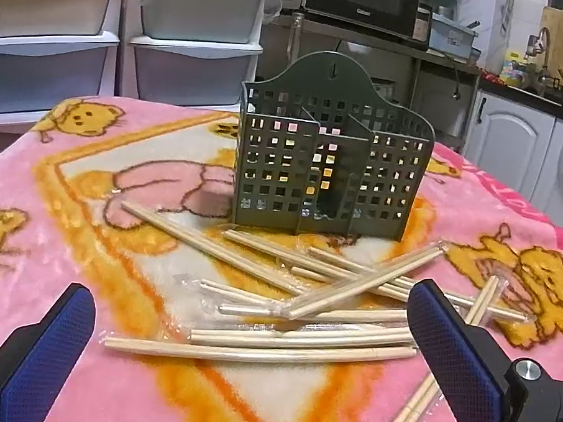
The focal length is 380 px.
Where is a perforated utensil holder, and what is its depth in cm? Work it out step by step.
Position in the image: (330, 158)
Endpoints: (328, 233), (343, 55)
Size in pixels = sqrt((343 - 328)^2 + (233 - 55)^2) = 179 px
True size: about 17.4 cm
Distance from the camera = focal length * true size / size in pixels = 380 * 17.4 / 179 = 36.9 cm
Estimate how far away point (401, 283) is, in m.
0.275
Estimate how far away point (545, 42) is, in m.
1.449
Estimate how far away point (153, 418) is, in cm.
16.0
